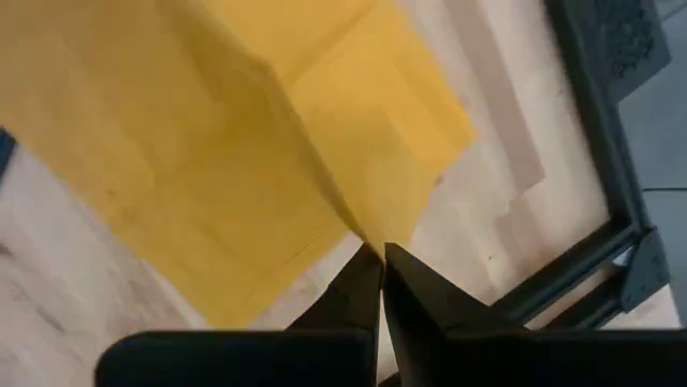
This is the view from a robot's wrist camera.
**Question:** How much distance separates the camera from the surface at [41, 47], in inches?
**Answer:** 7.8 inches

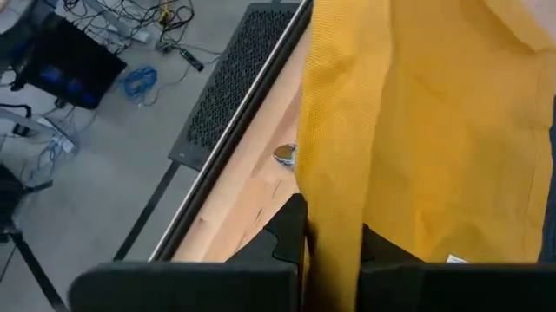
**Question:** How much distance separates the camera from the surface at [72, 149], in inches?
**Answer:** 83.9 inches

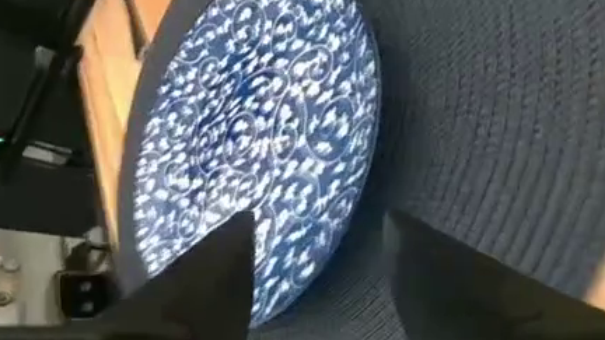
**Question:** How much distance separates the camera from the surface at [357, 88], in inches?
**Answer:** 8.2 inches

